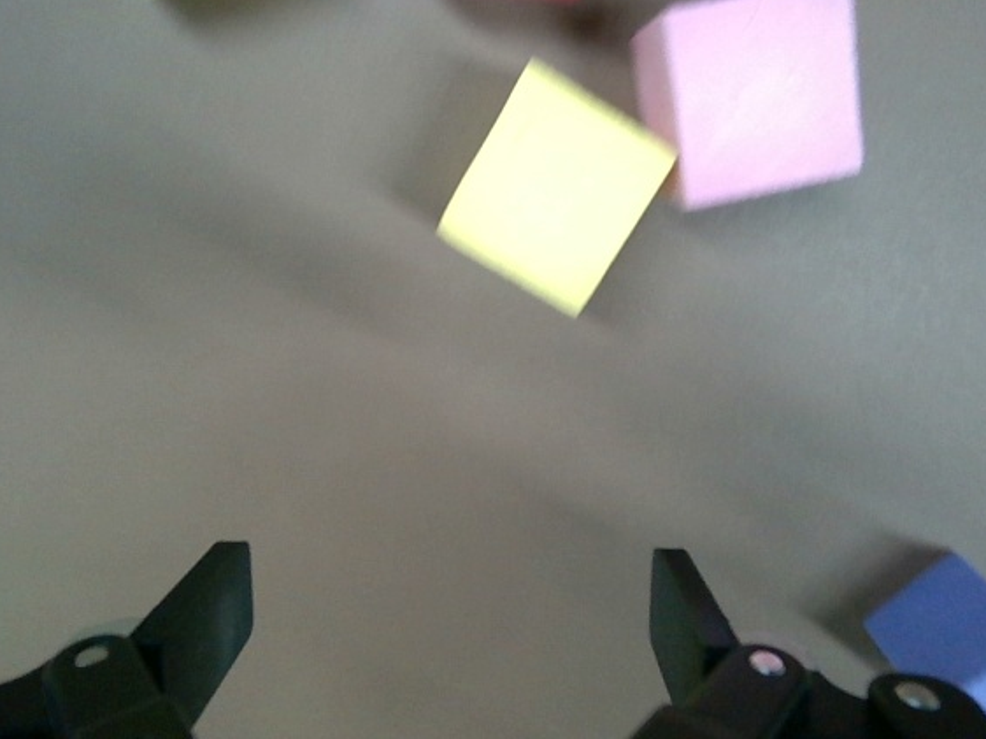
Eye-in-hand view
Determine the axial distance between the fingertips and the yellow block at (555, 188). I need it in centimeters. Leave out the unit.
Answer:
7.2
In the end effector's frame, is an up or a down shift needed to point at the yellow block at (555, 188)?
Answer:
up
